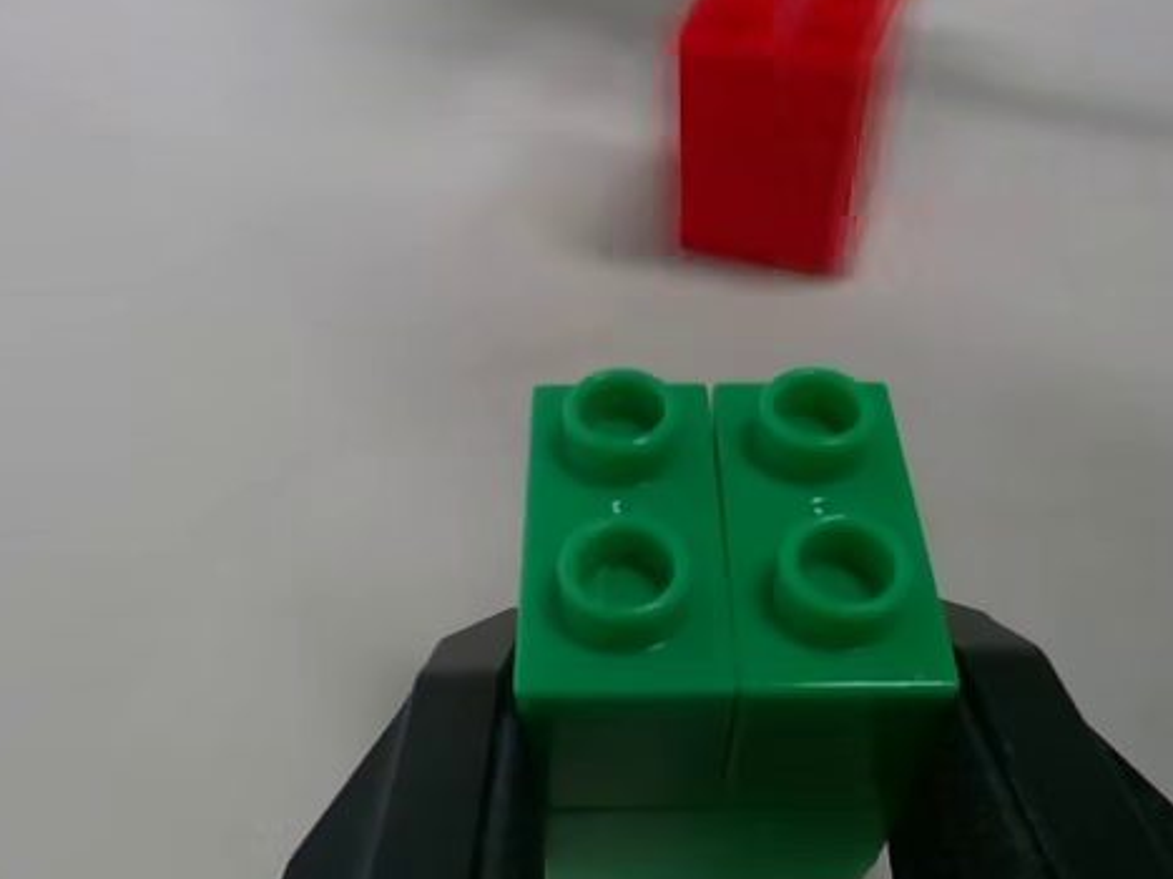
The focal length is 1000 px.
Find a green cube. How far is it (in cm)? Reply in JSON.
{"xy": [626, 659], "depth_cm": 7.3}
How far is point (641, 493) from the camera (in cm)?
8.4
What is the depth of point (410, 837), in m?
0.063
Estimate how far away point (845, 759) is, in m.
0.079
